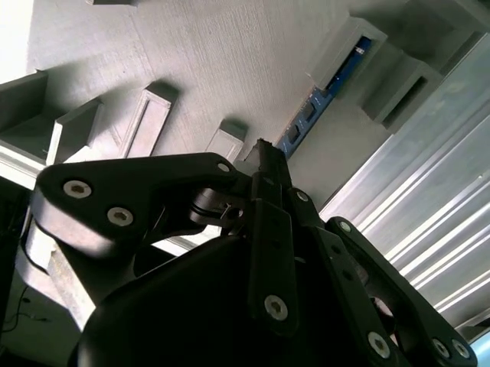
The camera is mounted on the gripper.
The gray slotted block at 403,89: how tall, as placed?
28 mm
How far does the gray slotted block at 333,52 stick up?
27 mm
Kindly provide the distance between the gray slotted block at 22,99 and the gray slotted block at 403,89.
204 mm
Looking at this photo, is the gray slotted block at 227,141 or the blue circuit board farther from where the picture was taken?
the gray slotted block
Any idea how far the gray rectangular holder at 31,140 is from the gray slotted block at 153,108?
72 mm
